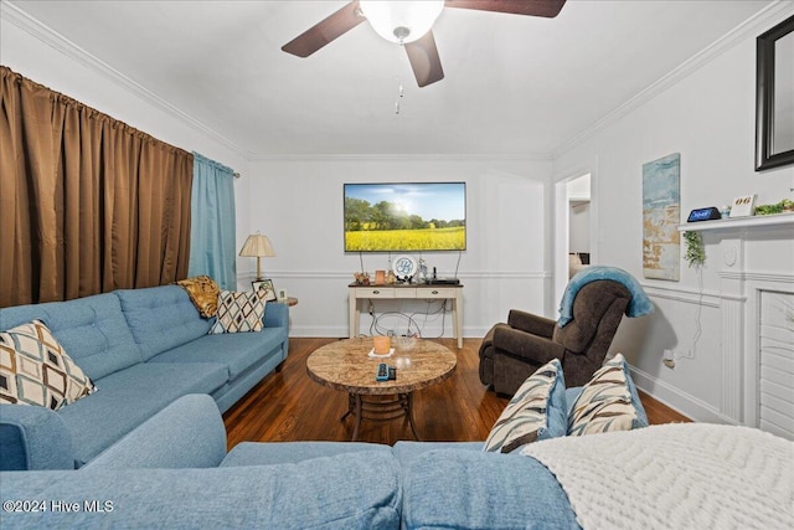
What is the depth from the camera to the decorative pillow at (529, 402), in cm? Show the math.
Edge pixels: (557, 359), (486, 450)
True size across the line of sight ≈ 31.3 cm
Size in pixels = sqrt((557 - 486)^2 + (450 - 359)^2) = 115 px
Focal length ≈ 340 px
Distance = focal length * true size / size in pixels = 340 * 31.3 / 115 = 92.5 cm
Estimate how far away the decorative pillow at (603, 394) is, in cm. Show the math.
Edge pixels: (618, 353), (617, 431)
True size across the line of sight ≈ 19.5 cm
Size in pixels = sqrt((618 - 617)^2 + (431 - 353)^2) = 78 px
Distance = focal length * true size / size in pixels = 340 * 19.5 / 78 = 85.0 cm
